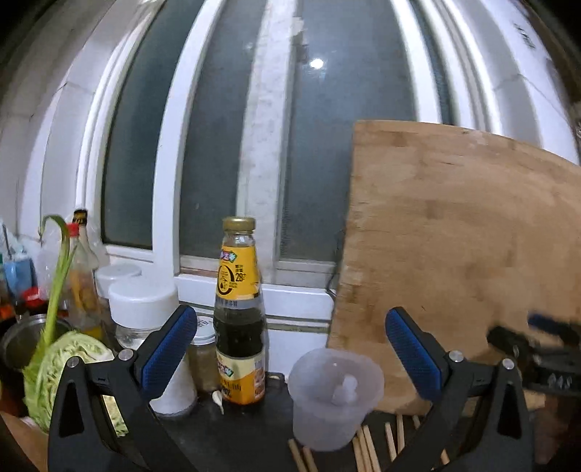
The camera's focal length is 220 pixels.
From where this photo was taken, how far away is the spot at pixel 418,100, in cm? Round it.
23 cm
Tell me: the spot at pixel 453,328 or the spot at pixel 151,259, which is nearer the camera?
the spot at pixel 453,328
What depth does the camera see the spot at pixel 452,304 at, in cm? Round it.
20 cm
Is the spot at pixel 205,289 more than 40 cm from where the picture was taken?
no
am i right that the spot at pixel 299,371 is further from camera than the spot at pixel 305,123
no
